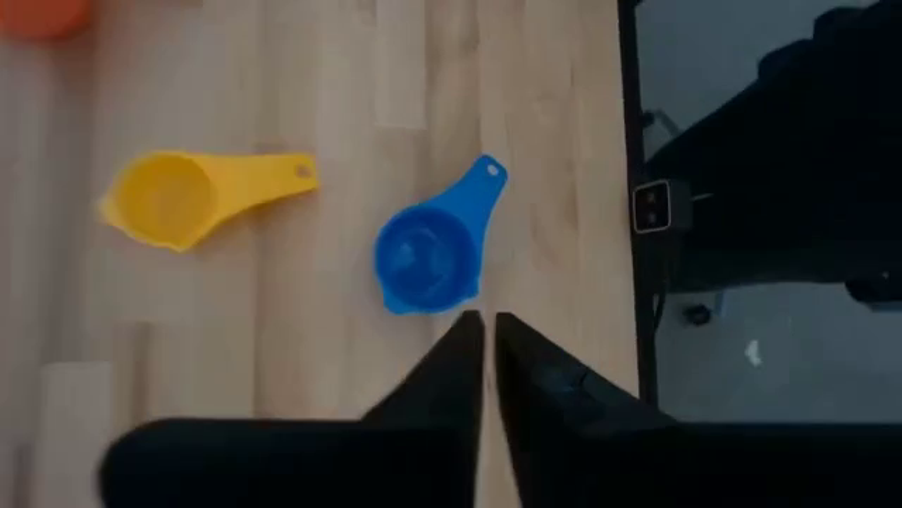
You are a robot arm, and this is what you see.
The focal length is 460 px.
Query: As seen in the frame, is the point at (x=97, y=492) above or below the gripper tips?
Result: Below.
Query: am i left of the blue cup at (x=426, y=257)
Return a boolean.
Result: False
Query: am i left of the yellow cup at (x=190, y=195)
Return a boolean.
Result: False
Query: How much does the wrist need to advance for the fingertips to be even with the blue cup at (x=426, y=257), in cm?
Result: 26 centimeters.
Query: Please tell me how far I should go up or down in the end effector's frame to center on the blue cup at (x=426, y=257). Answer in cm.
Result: Down by 7 centimeters.
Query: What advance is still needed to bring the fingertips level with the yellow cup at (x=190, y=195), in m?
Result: 0.23 meters.
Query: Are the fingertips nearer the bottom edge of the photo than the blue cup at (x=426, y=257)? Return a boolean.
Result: True.
